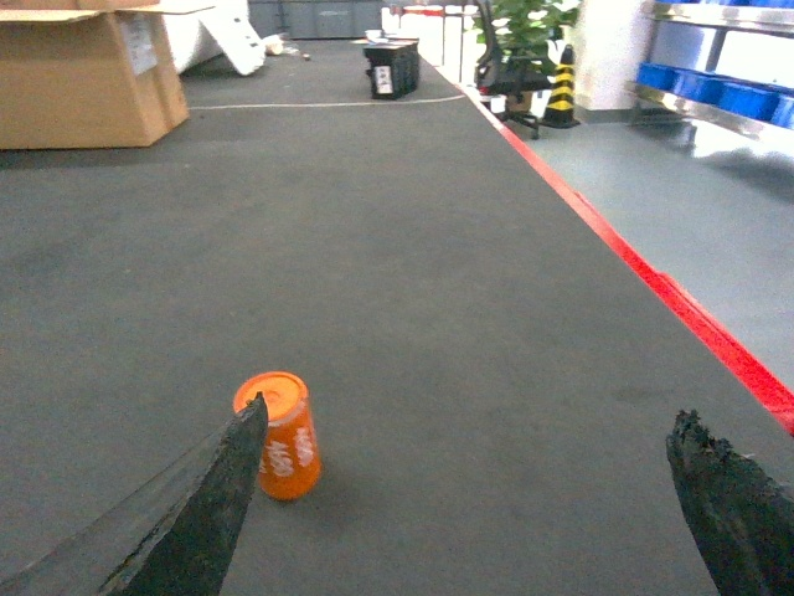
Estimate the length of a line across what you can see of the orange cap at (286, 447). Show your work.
Physical span ≈ 9.0 cm
Opposite edges: (262, 374), (302, 494)
Apparent span = √((302 - 262)² + (494 - 374)²) = 126 px
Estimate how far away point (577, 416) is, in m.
0.41
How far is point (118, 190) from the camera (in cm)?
84.9
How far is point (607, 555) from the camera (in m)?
0.32
